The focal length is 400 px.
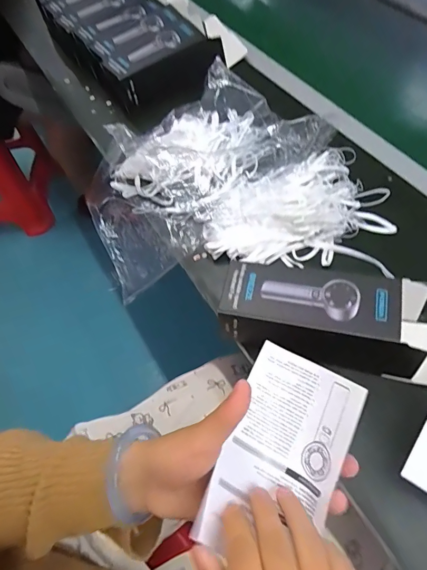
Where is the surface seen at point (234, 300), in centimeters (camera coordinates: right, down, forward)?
(2.0, 1.5, 37.7)

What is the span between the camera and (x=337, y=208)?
1.571ft

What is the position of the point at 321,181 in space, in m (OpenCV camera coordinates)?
(0.135, -0.129, 0.496)

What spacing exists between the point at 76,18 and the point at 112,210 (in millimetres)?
429

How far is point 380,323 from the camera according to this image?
1.158ft

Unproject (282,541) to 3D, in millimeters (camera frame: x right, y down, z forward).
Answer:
(40, 147, 228)

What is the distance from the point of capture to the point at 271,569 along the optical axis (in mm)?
211

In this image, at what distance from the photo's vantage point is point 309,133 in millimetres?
496

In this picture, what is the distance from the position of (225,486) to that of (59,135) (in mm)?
1280

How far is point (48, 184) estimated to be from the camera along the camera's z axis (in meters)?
1.50

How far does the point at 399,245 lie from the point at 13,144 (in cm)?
165.6

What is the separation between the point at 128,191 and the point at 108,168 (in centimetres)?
3.9

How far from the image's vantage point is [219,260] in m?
0.48

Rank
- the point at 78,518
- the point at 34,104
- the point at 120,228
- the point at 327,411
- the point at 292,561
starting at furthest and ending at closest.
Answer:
the point at 34,104 → the point at 120,228 → the point at 78,518 → the point at 327,411 → the point at 292,561

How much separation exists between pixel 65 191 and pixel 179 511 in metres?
1.48

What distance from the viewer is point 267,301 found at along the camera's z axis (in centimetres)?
37.2

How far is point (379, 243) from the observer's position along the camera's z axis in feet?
1.64

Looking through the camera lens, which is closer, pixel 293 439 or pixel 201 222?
pixel 293 439

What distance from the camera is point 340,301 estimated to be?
0.37m

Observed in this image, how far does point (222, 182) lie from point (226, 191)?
0.137 feet

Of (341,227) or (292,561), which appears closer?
(292,561)

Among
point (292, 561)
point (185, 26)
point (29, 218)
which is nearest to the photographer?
point (292, 561)

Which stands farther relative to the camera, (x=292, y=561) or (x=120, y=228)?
(x=120, y=228)
